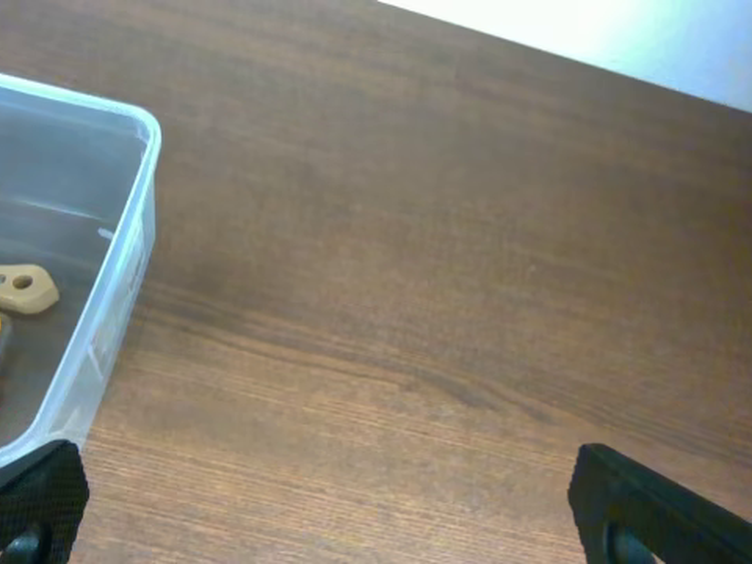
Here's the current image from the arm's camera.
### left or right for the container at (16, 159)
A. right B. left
B

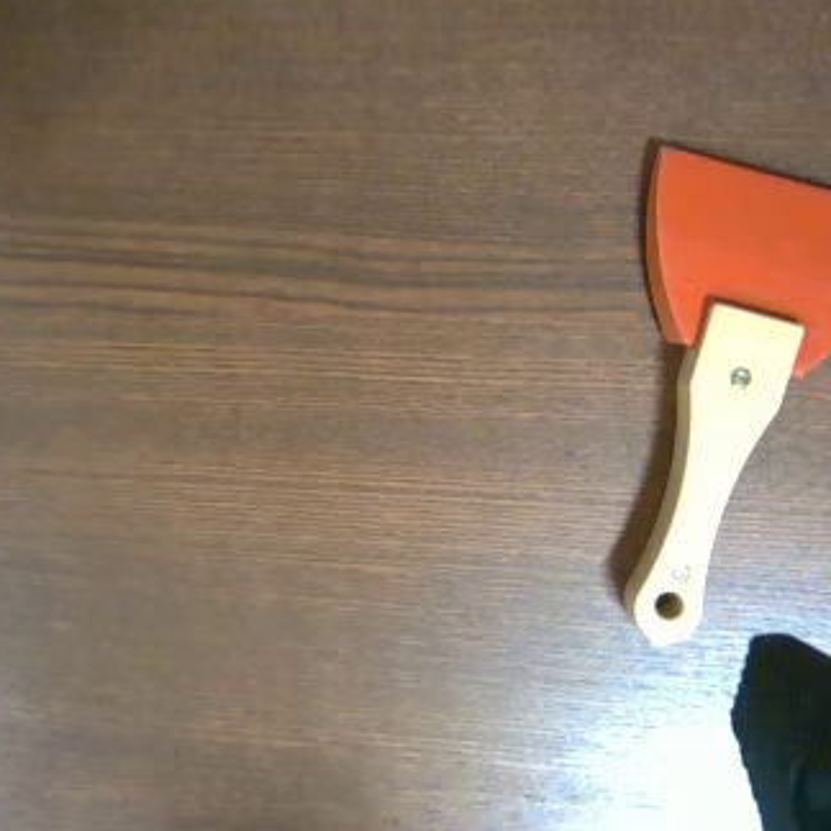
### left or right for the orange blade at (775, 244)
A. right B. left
A

